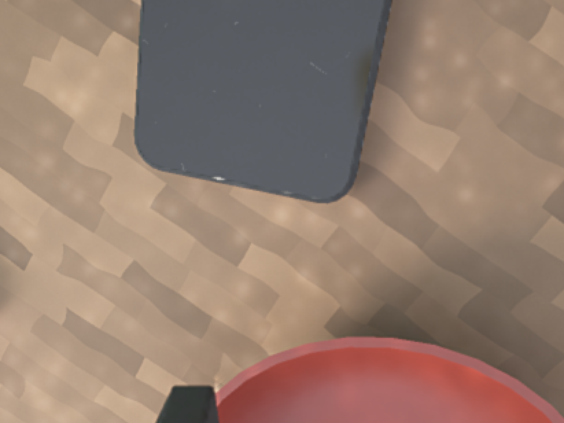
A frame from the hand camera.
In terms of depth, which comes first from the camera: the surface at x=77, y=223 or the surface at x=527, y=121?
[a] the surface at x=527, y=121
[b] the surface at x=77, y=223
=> [a]
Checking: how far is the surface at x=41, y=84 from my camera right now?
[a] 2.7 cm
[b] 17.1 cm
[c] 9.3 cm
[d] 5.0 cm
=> [b]
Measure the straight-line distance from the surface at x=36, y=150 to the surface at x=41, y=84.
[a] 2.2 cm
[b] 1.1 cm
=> [a]
